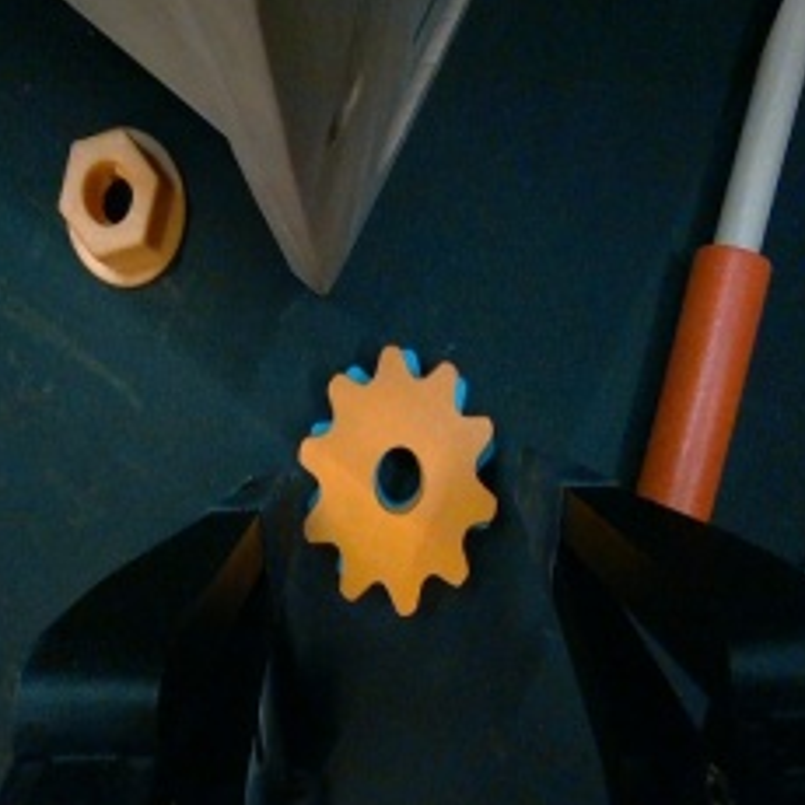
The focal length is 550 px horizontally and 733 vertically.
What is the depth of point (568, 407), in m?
0.16
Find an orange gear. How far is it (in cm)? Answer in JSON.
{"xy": [383, 537], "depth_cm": 14.1}
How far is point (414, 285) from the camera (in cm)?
15.6
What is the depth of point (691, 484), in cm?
14.7
